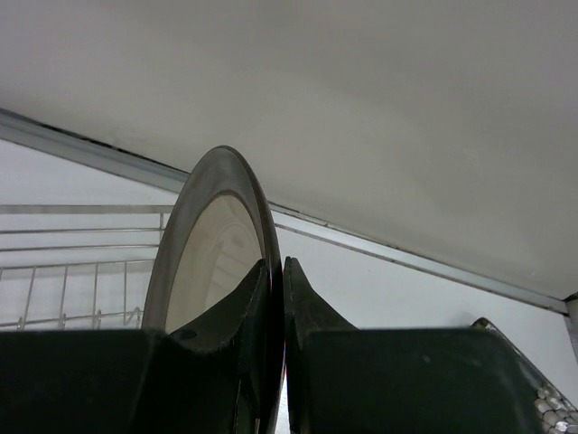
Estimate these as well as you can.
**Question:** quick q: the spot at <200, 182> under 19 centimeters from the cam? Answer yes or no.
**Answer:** no

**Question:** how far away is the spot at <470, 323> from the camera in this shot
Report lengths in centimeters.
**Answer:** about 54.3 centimeters

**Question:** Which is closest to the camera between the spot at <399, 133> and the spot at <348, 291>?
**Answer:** the spot at <399, 133>

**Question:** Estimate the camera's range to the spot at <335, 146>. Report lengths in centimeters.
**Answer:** about 45.9 centimeters

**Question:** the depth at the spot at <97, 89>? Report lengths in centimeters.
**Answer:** about 44.5 centimeters

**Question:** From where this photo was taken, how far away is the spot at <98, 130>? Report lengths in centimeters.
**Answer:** about 49.9 centimeters

